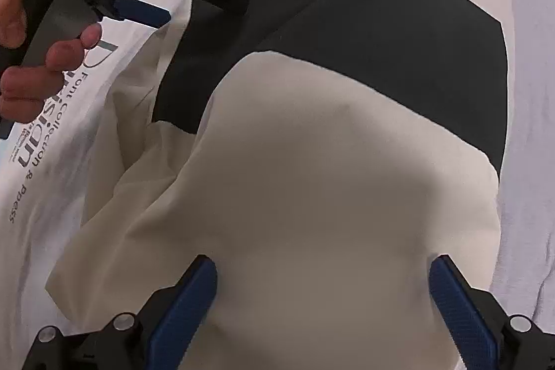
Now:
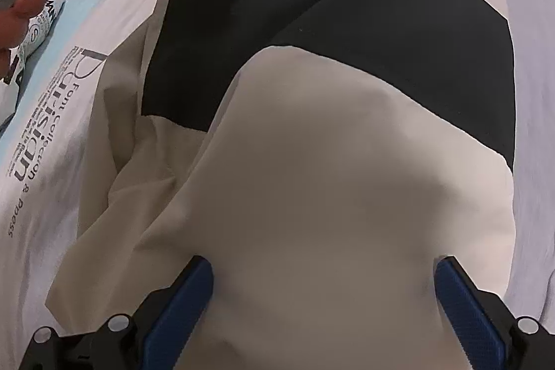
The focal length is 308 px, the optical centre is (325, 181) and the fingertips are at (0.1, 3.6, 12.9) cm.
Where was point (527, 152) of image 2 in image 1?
[525, 159]
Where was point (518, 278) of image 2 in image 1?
[510, 283]
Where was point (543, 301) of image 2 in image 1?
[534, 307]
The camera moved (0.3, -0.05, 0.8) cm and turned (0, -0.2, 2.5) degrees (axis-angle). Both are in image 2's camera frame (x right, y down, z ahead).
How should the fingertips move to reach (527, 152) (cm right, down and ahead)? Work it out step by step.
In image 1: (525, 159)
Lens distortion: too large to triangulate
Depth by eye ≈ 23.1 cm
Right of the camera ≈ 18.1 cm
Down from the camera ≈ -2.6 cm
Offset = (right, down, depth) - fingertips = (18.1, -2.6, 23.1) - (0.1, 3.6, 12.9) = (18.0, -6.2, 10.2) cm
Between the fingers? no
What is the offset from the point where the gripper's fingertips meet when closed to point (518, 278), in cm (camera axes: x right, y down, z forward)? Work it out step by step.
In image 1: (510, 283)
Lens distortion: too large to triangulate
Depth by eye ≈ 20.1 cm
Right of the camera ≈ 15.4 cm
Down from the camera ≈ 7.7 cm
Offset = (right, down, depth) - fingertips = (15.4, 7.7, 20.1) - (0.1, 3.6, 12.9) = (15.3, 4.1, 7.2) cm
Between the fingers? no
